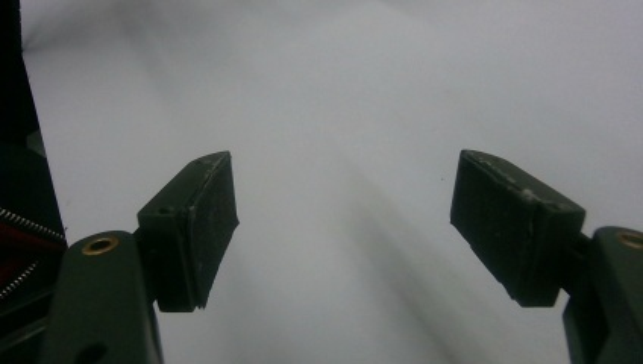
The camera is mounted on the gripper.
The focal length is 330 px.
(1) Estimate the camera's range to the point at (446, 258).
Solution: 14.0 cm, roughly.
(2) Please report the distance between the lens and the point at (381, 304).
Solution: Estimated at 13.6 cm.
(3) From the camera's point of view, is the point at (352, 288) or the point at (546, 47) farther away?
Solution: The point at (546, 47).
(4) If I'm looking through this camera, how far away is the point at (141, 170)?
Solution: Its depth is about 21.2 cm.
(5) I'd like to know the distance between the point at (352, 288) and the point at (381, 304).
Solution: The distance is about 1.4 cm.
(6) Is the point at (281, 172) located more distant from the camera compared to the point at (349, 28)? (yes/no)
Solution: no
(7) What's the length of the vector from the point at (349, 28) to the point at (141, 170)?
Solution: 17.5 cm
